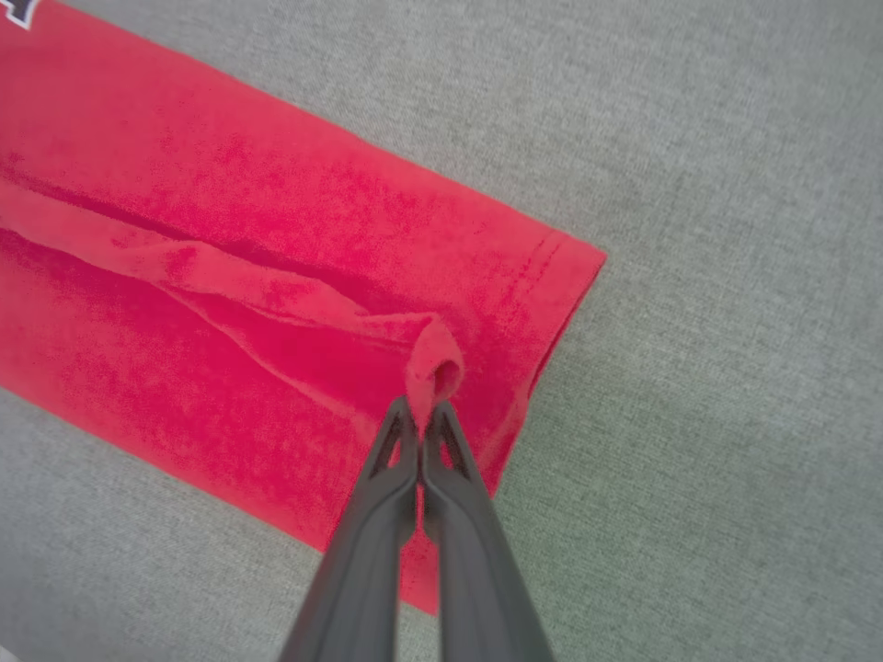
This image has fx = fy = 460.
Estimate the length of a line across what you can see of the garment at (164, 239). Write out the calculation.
Real span ≈ 13.1 cm
Endpoints: (77, 425), (239, 83)
Span in the image = √((239 − 77)² + (425 − 83)²) = 378 px
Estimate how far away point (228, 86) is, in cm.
15.9
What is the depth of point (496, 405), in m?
0.14
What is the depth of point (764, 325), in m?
0.14
